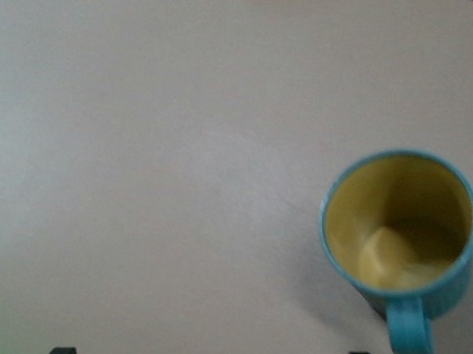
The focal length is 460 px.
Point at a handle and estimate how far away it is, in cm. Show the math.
Position in the image: (409, 333)
Edges: (390, 334), (429, 328)
Apparent size = √((429 − 390)² + (334 − 328)²) = 39 px
Physical size ≈ 2.0 cm
Depth = focal length × physical size ÷ apparent size = 460 × 2.0 ÷ 39 = 23.6 cm
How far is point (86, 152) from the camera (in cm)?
51.5
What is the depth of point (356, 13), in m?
0.437
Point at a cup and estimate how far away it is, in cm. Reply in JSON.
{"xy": [399, 215], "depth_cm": 32.6}
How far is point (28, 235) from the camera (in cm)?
49.8
